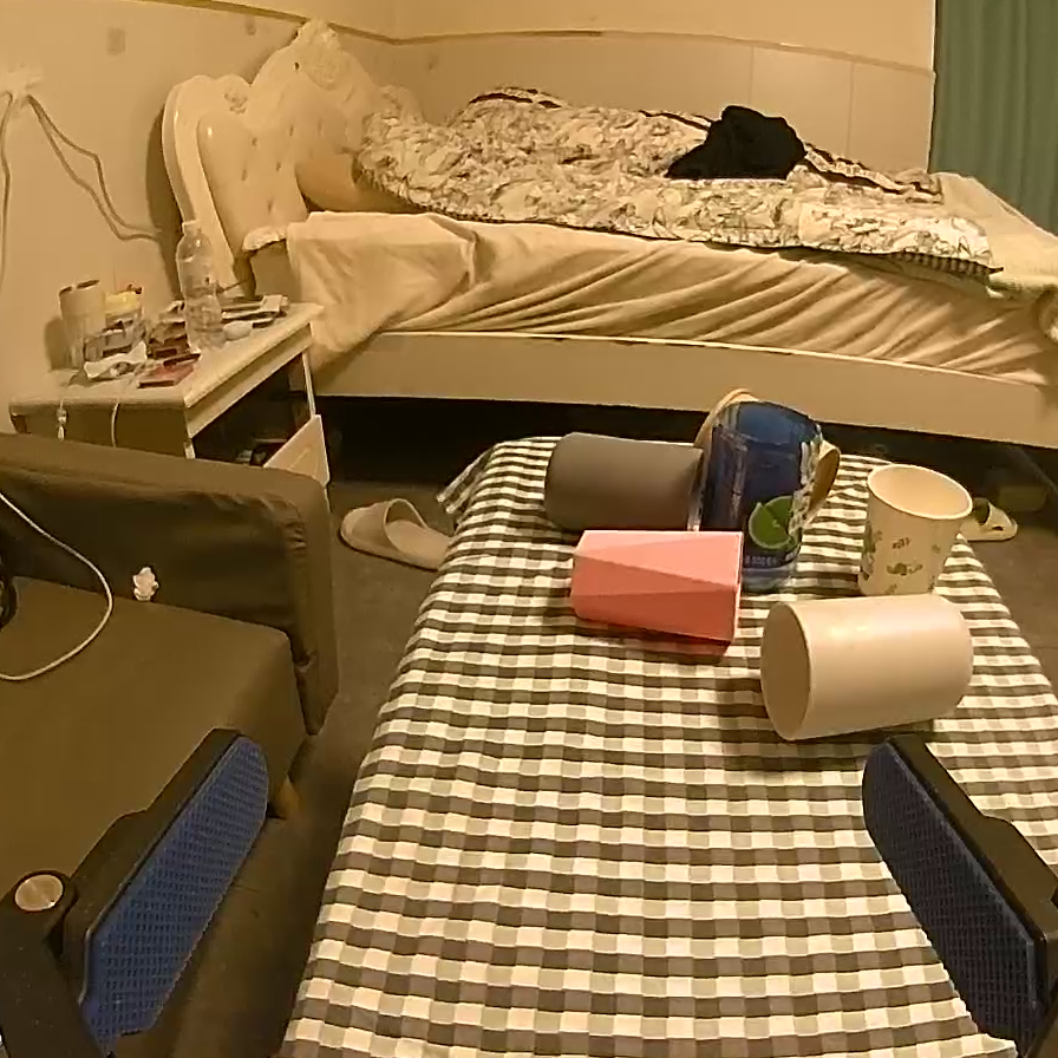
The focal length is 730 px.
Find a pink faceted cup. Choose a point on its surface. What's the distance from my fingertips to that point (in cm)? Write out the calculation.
Where the fingertips would meet: at (561, 721), depth ≈ 13.1 cm
Pink faceted cup: at (658, 583), depth ≈ 40.0 cm
Forward = object depth - fingertip depth = 40.0 - 13.1 = 26.9 cm
Right of the fingertips ≈ 5.3 cm
Down from the fingertips ≈ -0.6 cm
Straight-line distance = √(forward² + right² + down²) = √(26.9² + 5.3² + (-0.6)²) = 27.4 cm
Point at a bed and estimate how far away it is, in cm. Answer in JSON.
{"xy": [709, 280], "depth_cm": 127.8}
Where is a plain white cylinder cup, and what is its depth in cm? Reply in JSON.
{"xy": [868, 666], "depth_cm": 32.5}
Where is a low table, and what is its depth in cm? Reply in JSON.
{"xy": [590, 965], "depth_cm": 25.4}
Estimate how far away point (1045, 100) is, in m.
2.102
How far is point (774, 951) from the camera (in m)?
0.256
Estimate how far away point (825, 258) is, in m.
1.246
